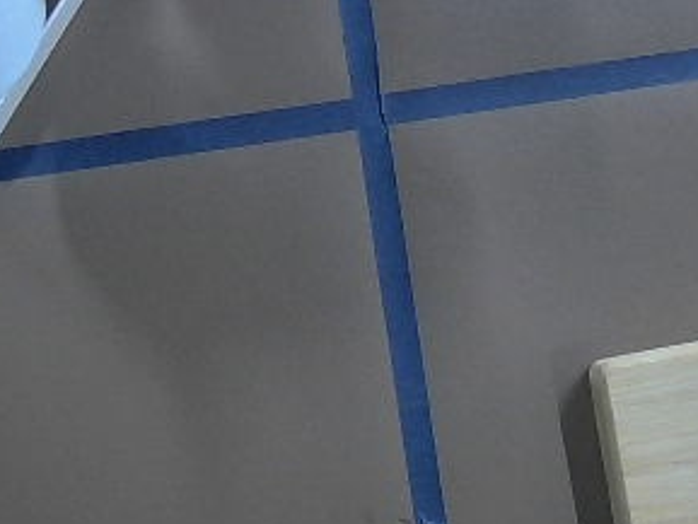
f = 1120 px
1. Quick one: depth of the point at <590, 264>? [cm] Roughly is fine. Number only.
36
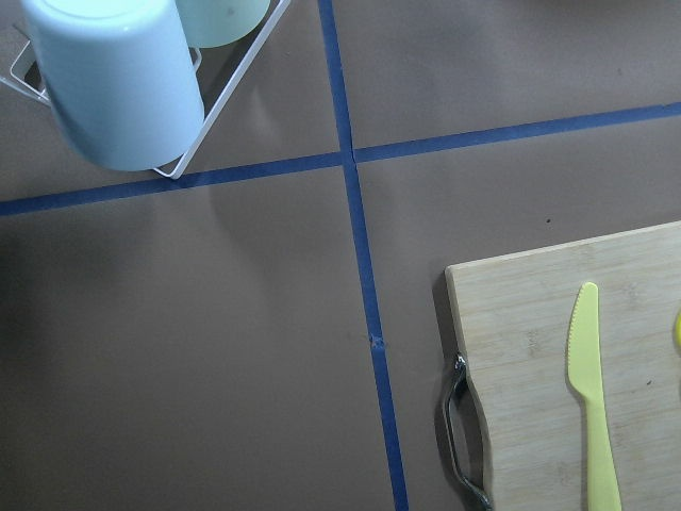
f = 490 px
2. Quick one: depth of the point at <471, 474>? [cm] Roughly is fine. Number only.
36
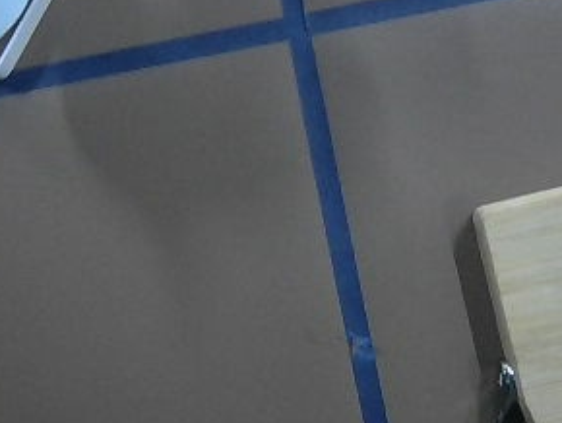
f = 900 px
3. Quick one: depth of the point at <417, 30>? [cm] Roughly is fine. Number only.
37
